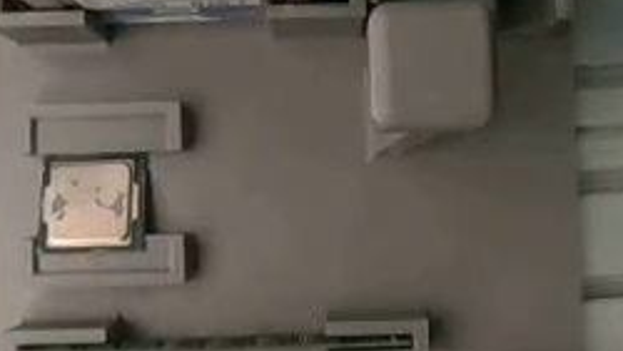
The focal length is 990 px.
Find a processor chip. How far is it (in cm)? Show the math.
Location: (93, 200)
Edge pixels: (43, 204), (143, 204)
Size in the image = 143 - 43 = 100 px
Actual size ≈ 3.5 cm
Distance from the camera = focal length * actual size / size in the image = 990 * 3.5 / 100 = 34.6 cm
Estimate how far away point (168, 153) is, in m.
0.362
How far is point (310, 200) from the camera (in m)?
0.363
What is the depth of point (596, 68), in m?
0.374
